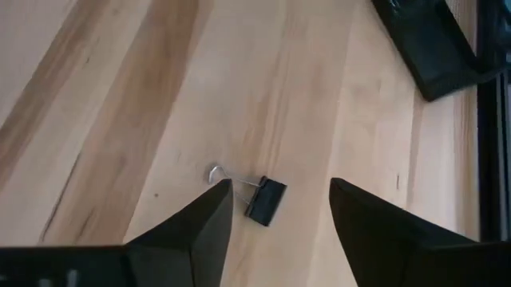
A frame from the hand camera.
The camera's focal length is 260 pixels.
The lateral move that lines the hand up with the black metal binder clip at (263, 203) is 8 millimeters to the left.
From where the picture was taken, the black metal binder clip at (263, 203) is about 184 millimeters away.
To aim directly at the black metal binder clip at (263, 203), the end effector must shift, in its own camera frame, down.
